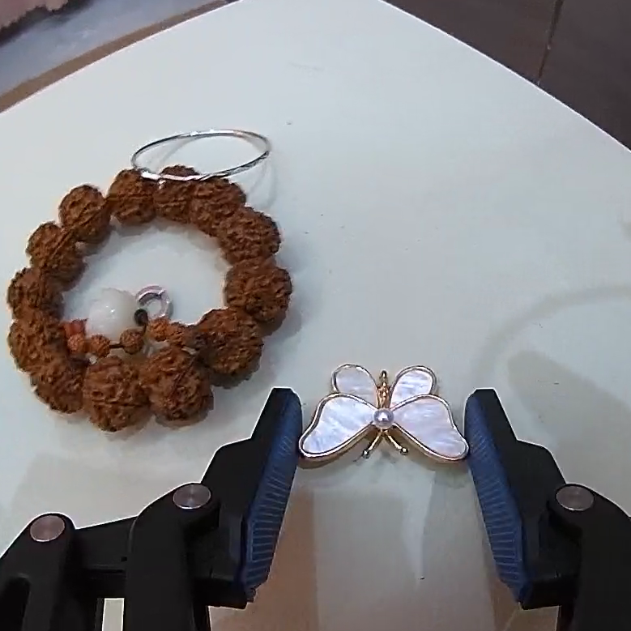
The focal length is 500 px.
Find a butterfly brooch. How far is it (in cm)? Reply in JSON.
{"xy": [360, 410], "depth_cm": 11.7}
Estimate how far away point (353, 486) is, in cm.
11.2
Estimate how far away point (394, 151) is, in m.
0.178
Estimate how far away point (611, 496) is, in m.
0.110
